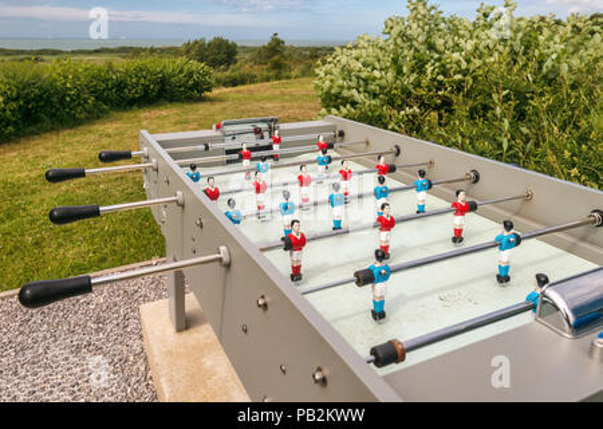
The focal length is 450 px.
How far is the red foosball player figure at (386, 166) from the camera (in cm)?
272.2
